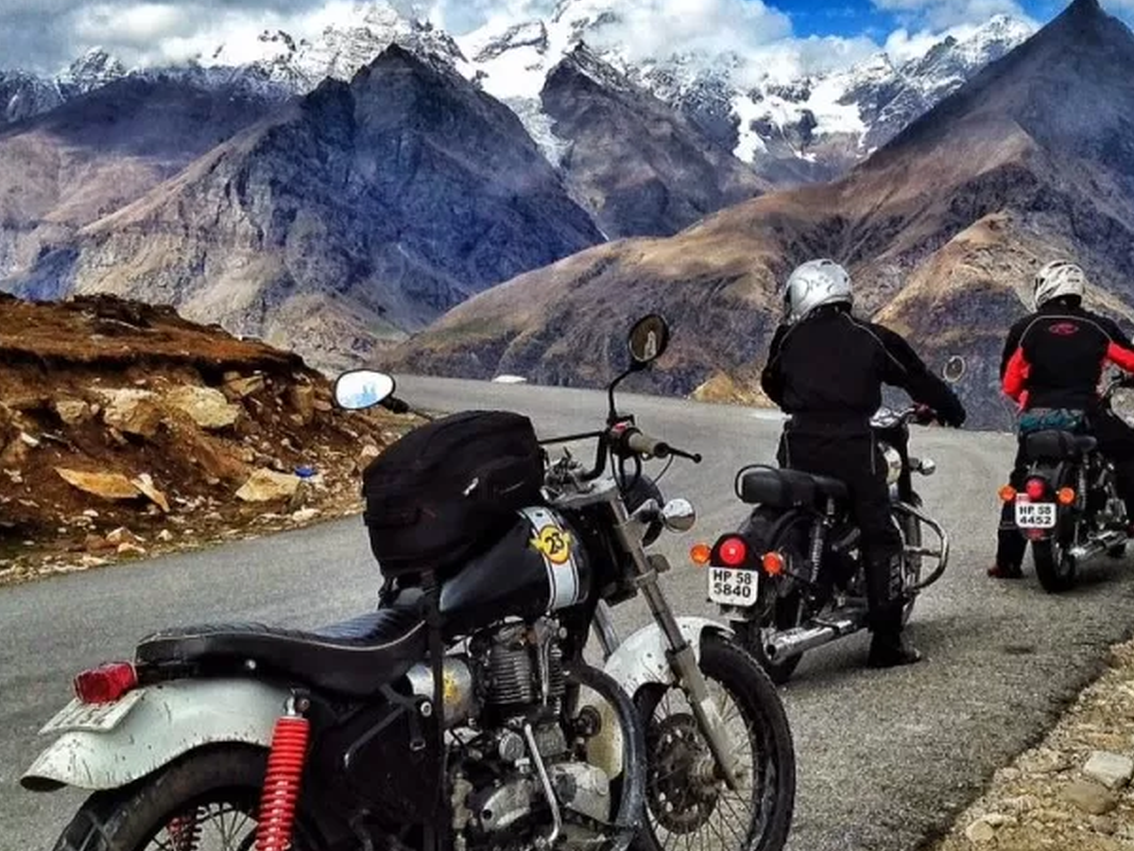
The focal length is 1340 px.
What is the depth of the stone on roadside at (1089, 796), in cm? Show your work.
Opposite edges: (1062, 788), (1115, 806)
Physical size ≈ 27.3 cm
Size in pixels = sqrt((1115 - 1062)^2 + (806 - 788)^2) = 56 px
Distance = focal length * physical size / size in pixels = 1340 * 27.3 / 56 = 653.2 cm
